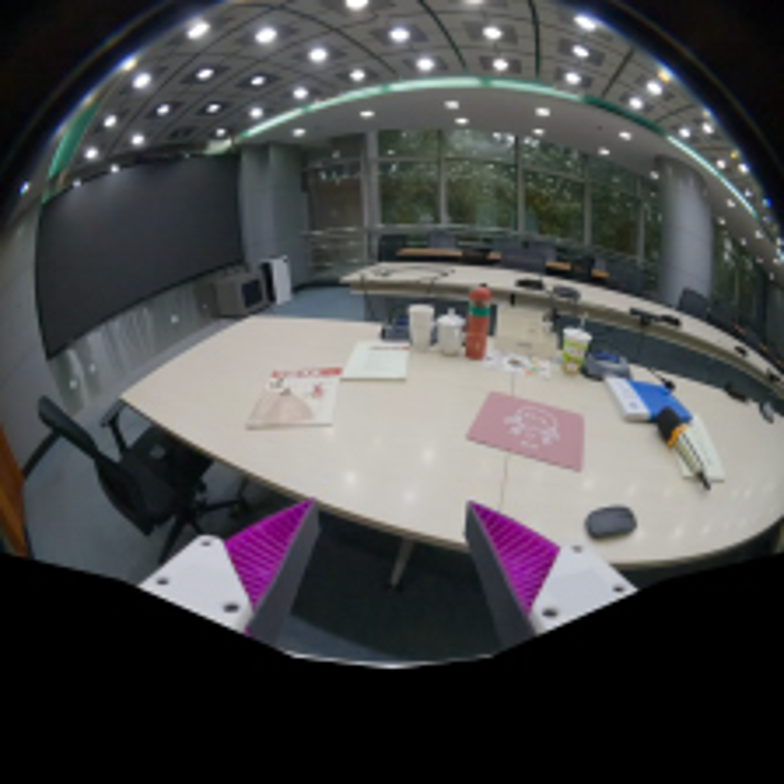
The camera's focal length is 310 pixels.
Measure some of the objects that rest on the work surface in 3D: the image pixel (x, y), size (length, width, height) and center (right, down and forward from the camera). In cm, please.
black computer mouse: [607, 523], [11.5, 4.9, 1.8], [37.5, 22.7, 38.4] cm

